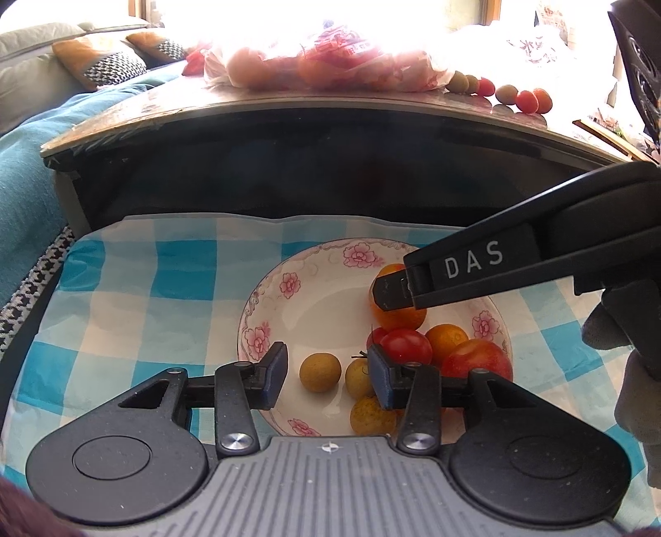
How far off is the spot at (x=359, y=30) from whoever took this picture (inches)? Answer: about 7 inches
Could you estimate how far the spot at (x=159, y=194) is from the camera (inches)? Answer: about 9 inches
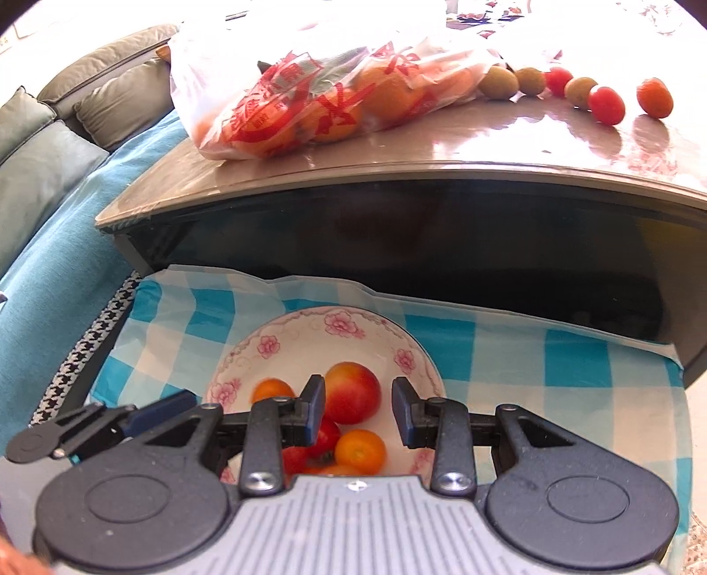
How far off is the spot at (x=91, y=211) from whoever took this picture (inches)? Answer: about 13 inches
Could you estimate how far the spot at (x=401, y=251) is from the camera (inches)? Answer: about 9 inches
